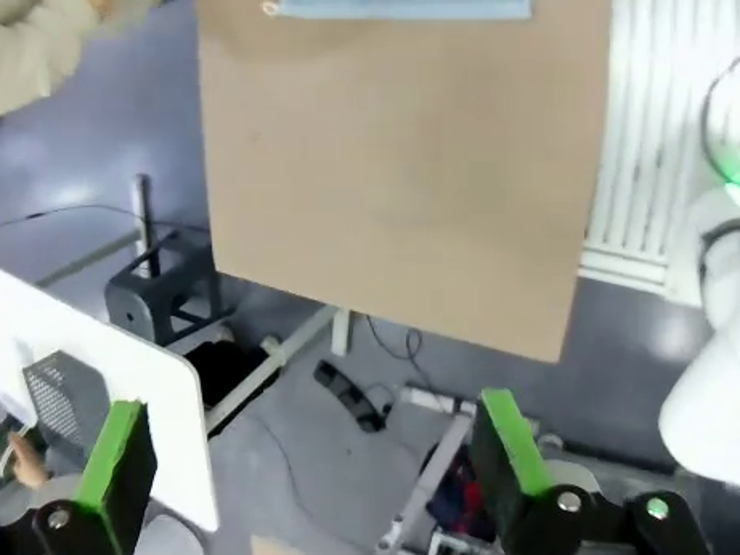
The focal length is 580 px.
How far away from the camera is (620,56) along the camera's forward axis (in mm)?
702

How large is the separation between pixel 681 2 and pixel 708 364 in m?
0.48

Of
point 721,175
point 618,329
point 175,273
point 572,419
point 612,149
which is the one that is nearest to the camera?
point 721,175

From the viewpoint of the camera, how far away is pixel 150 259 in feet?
7.17

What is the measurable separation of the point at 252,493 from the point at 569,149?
2.71 metres

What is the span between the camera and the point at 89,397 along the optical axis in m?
1.34

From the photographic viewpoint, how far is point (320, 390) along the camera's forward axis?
7.654 ft

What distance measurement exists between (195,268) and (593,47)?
1768 millimetres

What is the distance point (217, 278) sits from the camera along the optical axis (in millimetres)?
2296

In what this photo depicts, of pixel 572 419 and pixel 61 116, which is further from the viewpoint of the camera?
pixel 61 116

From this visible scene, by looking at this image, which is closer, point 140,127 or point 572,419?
point 572,419

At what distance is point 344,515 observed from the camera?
8.602 feet

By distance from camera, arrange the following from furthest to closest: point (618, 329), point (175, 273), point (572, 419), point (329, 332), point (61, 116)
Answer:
point (61, 116) → point (329, 332) → point (175, 273) → point (572, 419) → point (618, 329)

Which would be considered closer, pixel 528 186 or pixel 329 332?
pixel 528 186

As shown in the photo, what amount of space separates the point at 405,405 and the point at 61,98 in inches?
79.37

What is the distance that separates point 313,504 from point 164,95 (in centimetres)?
199.0

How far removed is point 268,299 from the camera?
2214 mm

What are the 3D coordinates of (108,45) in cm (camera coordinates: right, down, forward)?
(-104.7, -94.0, 206.3)

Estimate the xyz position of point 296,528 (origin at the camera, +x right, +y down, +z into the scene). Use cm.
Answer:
(-36.4, 132.4, 285.8)

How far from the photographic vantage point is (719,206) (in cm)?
65.7

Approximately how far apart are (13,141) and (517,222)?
2.89 m

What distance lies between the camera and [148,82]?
6.716 ft

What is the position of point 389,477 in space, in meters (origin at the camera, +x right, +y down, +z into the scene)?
(0.092, 0.843, 2.369)
